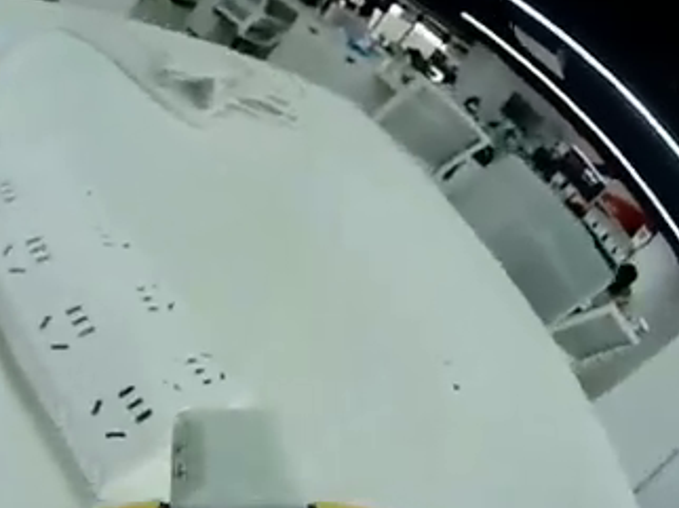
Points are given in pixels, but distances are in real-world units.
1. How distant is the point at (x=460, y=270) from the point at (x=408, y=313)?
Measured in 3D, the distance from the point at (x=408, y=313) to the point at (x=460, y=270) is 27.2 cm.
2. Distance of the point at (x=203, y=296) from the lens?
The range from the camera to the point at (x=203, y=296) is 27.7 cm.
3. Tell me the distance from the camera to the point at (x=408, y=313).
From the look of it, the point at (x=408, y=313) is 46.1 cm from the camera.
